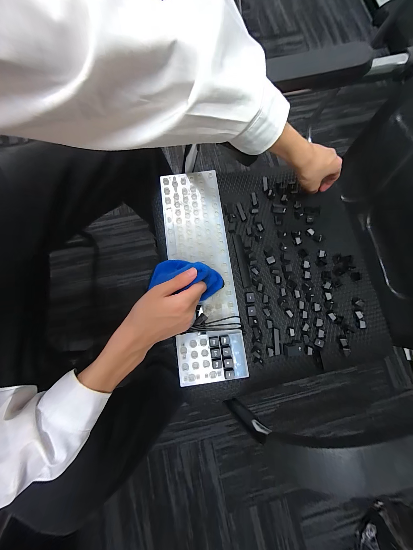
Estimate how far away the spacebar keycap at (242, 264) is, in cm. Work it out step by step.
Edge pixels: (236, 234), (248, 288)
Real span: about 11.7 cm
Apparent span = sqrt((248 - 236)^2 + (288 - 234)^2) = 55 px
Focal length: about 200 px
Depth = focal length * real span / apparent span = 200 * 11.7 / 55 = 42.5 cm
